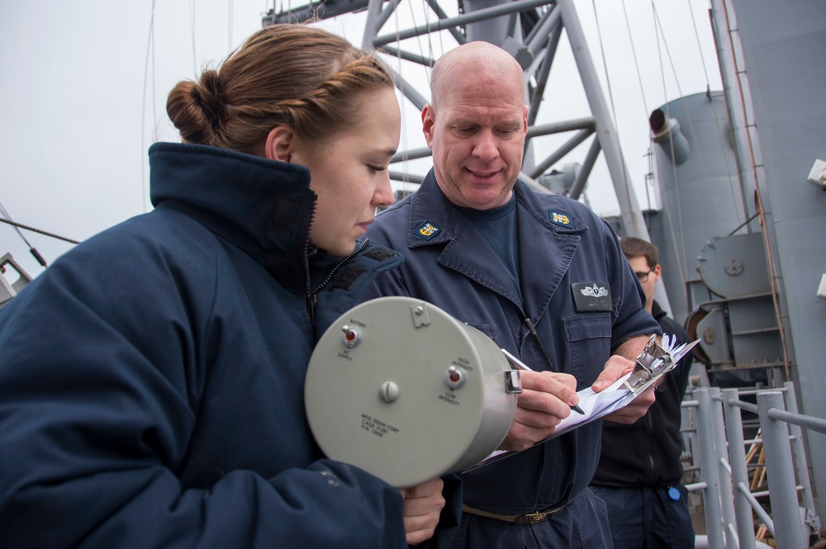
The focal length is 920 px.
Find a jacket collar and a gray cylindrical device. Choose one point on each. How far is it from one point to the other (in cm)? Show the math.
Jacket collar: at (239, 201), depth ≈ 90.7 cm
Gray cylindrical device: at (407, 391), depth ≈ 86.8 cm
Offset in the image plane ≈ 24.7 cm
Depth offset = 90.7 - 86.8 = 3.9 cm
Straight-line distance = √(offset in the image plane² + depth offset²) = √(24.7² + 3.9²) = 25.0 cm
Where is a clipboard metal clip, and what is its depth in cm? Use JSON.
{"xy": [649, 366], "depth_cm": 117.1}
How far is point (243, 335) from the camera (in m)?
0.861
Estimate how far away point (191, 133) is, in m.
0.986
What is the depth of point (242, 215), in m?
0.910
